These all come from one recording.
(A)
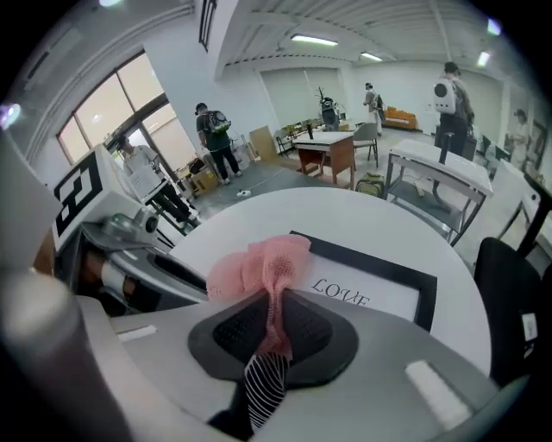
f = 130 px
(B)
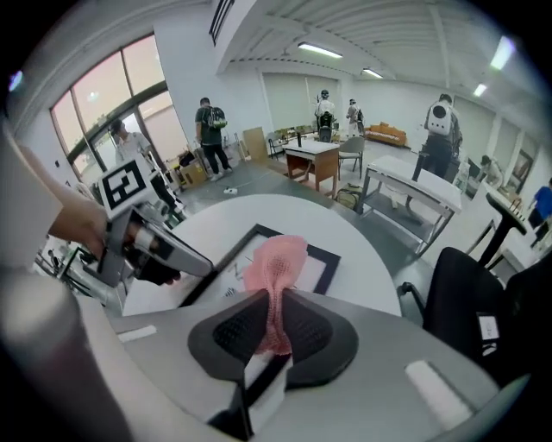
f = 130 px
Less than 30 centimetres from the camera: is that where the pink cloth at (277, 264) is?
yes

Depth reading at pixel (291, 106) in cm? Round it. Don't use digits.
three hundred twenty-six centimetres

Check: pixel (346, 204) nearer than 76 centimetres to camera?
no

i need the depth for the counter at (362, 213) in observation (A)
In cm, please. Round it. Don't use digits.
fifteen centimetres

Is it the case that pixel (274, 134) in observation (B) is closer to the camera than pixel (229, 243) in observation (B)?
no

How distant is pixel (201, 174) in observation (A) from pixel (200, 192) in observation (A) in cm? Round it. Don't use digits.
forty-three centimetres

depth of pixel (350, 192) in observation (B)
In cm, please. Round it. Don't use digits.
one hundred thirty centimetres

